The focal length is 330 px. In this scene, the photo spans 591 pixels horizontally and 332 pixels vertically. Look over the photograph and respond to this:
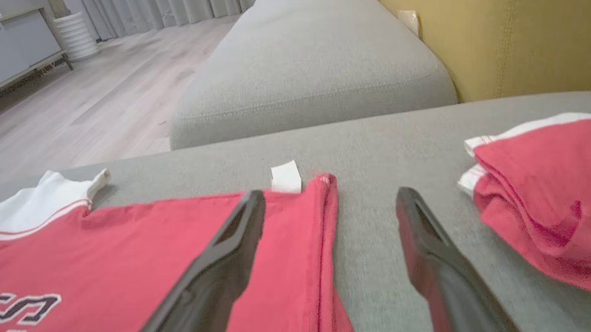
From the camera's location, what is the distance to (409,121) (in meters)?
0.38

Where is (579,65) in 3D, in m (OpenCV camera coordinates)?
(0.434, -0.156, 0.457)

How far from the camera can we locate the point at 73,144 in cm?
151.4

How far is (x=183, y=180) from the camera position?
0.35 metres

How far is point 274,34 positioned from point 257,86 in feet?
0.96

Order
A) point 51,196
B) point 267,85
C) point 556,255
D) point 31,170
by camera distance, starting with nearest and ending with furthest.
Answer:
point 556,255 → point 51,196 → point 267,85 → point 31,170

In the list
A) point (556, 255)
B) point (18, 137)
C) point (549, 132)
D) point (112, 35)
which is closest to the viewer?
point (556, 255)

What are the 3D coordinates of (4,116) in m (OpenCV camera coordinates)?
(-1.790, -0.308, 2.127)

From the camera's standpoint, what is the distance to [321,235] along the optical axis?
228mm

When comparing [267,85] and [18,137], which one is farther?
[18,137]

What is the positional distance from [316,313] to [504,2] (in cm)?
50.7

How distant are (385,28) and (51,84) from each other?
8.773 ft

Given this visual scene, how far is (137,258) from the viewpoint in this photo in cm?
26.2

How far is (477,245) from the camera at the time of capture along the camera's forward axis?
0.679 ft

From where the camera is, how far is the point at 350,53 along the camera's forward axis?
0.65 metres

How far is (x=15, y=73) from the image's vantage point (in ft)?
7.49

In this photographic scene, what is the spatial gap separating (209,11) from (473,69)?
351.3cm

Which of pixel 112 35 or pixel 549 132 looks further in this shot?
pixel 112 35

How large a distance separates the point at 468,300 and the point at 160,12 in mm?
4106

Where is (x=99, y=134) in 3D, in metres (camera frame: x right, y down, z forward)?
(-0.878, -0.140, 1.542)

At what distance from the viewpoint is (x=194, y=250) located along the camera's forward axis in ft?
0.83

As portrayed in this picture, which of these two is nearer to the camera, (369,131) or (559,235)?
(559,235)

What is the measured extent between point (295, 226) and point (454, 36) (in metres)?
0.55
